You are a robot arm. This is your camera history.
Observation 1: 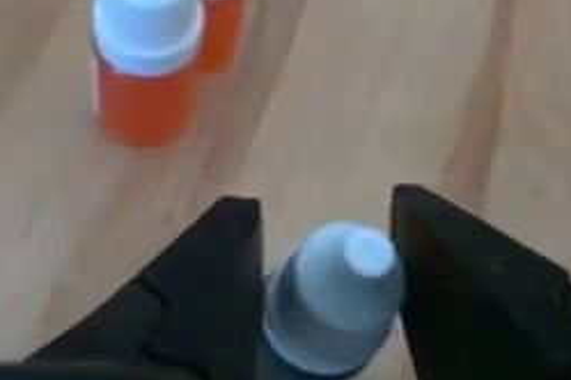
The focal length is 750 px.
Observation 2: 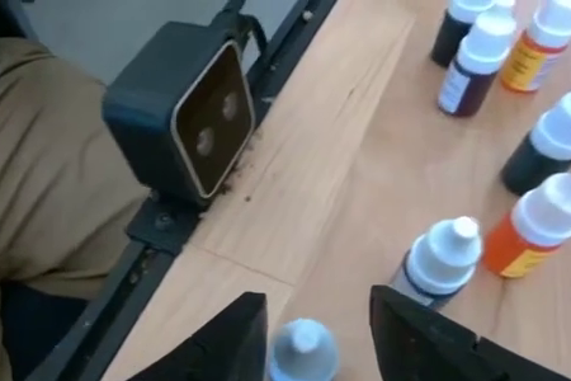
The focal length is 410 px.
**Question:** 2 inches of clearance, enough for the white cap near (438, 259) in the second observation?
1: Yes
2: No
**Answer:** 1: Yes

